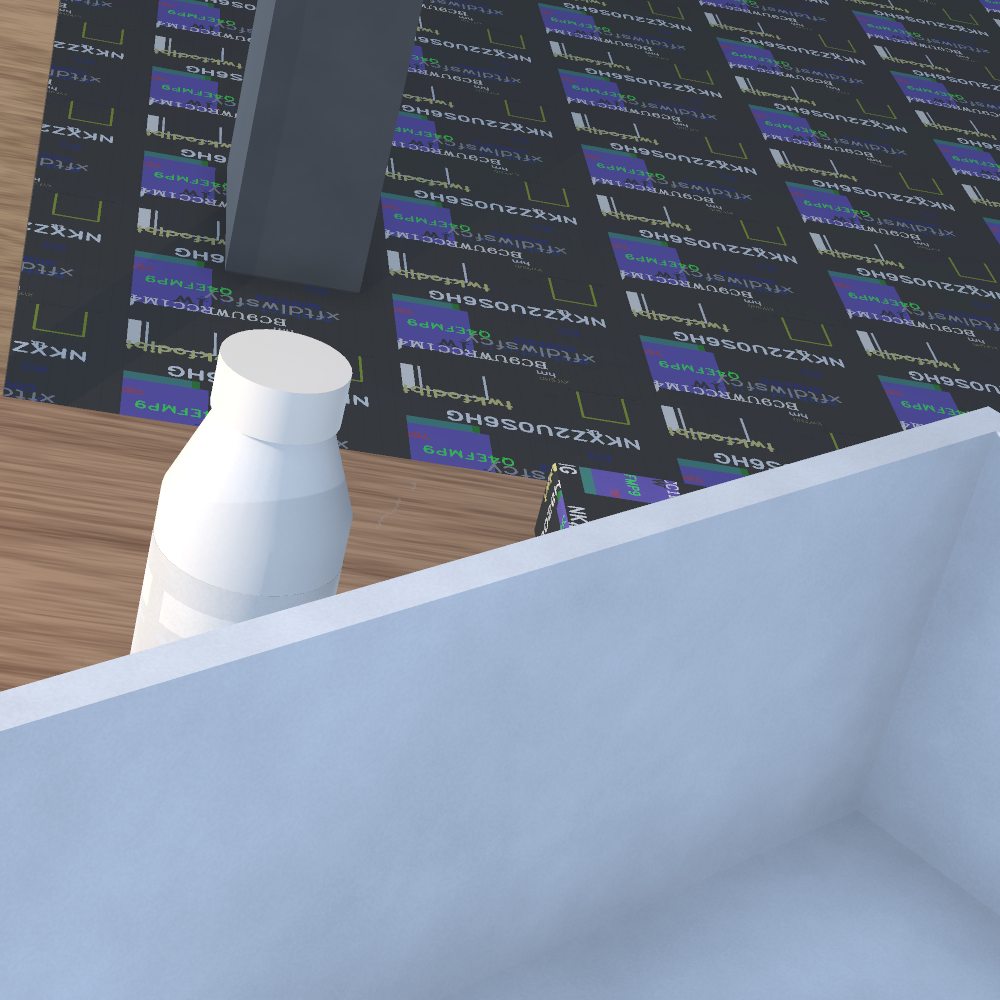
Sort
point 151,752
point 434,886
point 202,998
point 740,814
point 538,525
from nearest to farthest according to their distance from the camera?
1. point 151,752
2. point 202,998
3. point 434,886
4. point 740,814
5. point 538,525

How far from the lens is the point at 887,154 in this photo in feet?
10.51

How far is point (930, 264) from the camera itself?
9.502 feet

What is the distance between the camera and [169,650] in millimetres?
442

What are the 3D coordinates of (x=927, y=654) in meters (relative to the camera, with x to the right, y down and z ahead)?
(0.109, 0.040, 0.633)

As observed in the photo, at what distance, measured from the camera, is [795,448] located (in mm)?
2388

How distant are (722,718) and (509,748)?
0.254ft

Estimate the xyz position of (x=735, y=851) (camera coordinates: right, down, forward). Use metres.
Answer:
(0.059, 0.088, 0.622)

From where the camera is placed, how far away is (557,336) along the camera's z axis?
248.8 centimetres

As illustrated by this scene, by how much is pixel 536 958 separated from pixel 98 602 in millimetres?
171

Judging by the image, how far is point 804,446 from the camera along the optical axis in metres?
2.40

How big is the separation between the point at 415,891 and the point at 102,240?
1.98 metres

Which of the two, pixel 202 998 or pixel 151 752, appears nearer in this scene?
pixel 151 752

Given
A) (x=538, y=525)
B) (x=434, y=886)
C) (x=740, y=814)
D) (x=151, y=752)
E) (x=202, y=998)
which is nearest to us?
(x=151, y=752)

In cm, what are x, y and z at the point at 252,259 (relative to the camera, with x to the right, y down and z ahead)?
(-24.4, -23.7, 243.5)

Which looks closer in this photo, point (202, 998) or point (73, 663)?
point (202, 998)

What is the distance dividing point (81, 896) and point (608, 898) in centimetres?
17.5

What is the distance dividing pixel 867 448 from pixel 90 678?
0.728 ft

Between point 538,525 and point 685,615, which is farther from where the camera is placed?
point 538,525

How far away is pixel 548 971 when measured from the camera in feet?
1.88

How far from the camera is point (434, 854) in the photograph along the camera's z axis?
0.52m

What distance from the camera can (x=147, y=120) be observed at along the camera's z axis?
2.74 metres
